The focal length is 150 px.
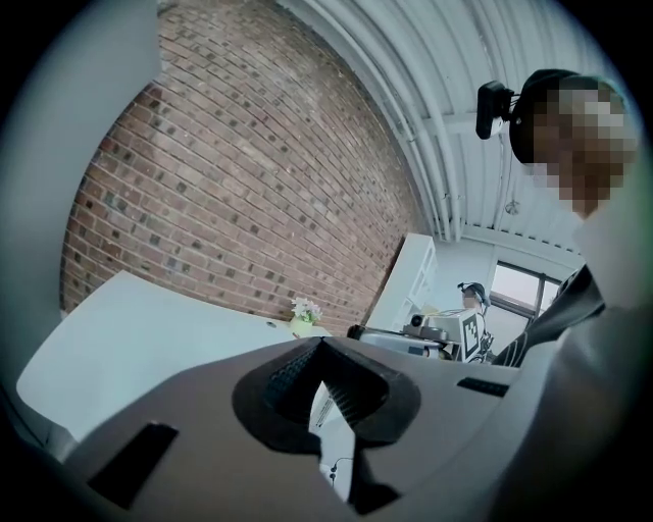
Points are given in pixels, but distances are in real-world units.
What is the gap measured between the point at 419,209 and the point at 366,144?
1.236 meters

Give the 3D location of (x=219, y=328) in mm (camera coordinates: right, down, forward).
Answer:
(-406, 266, 495)

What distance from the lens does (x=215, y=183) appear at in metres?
0.521

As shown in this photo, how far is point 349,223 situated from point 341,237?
0.115 meters

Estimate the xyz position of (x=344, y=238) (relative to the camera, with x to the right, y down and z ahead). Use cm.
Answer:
(13.0, -15.2, 105.5)

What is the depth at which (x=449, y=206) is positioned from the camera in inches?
68.59

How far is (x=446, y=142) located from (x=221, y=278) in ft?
6.157

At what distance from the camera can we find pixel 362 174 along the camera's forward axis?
1017 millimetres

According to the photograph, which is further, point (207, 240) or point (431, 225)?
point (431, 225)

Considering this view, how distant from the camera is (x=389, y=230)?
4.583ft

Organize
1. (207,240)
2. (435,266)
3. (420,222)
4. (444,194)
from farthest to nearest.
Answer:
(420,222) → (435,266) → (444,194) → (207,240)

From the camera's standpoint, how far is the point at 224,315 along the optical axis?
1.949 ft

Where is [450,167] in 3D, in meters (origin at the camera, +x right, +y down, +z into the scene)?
(1.204, -0.892, 1.110)

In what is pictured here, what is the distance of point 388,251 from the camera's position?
1466 millimetres

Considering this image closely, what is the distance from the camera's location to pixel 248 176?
0.596 meters

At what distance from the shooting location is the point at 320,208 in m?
0.875

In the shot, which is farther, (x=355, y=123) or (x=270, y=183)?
(x=355, y=123)

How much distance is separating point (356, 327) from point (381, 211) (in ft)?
4.165

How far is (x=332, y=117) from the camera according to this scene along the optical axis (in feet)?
2.451

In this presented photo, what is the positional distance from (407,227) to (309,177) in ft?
4.382

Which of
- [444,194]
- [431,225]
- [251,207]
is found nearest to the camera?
[251,207]

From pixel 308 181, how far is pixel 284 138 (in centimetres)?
26.0

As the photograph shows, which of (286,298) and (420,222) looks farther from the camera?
(420,222)
